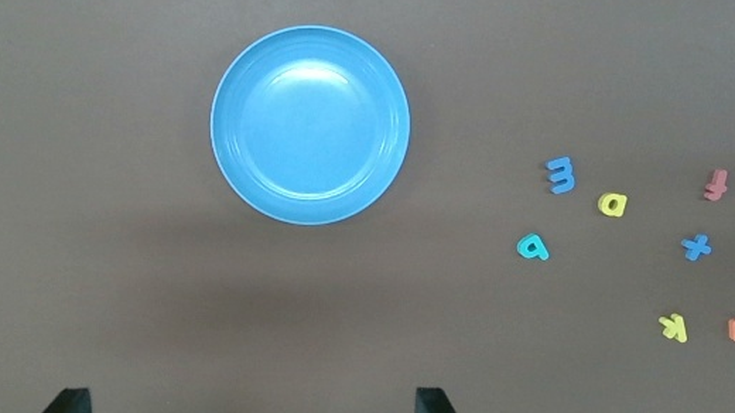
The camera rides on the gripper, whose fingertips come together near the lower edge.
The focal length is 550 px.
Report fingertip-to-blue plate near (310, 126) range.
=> roughly 42.1 cm
